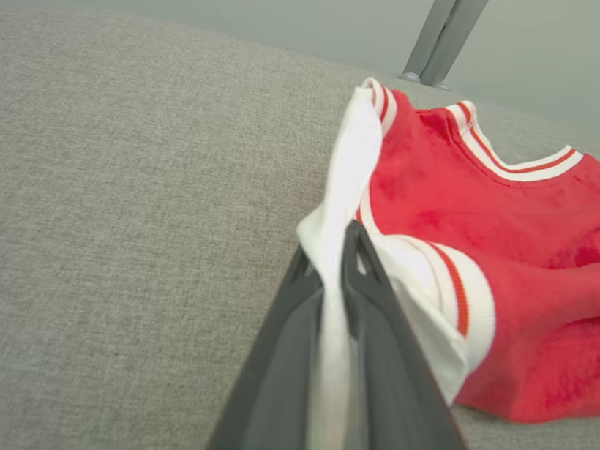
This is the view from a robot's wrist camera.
depth of the spot at pixel (186, 193): 16 cm
the spot at pixel (246, 61) distance from viewpoint: 25 cm
the spot at pixel (151, 422) distance from lens: 11 cm
the spot at pixel (99, 0) distance to camera: 50 cm
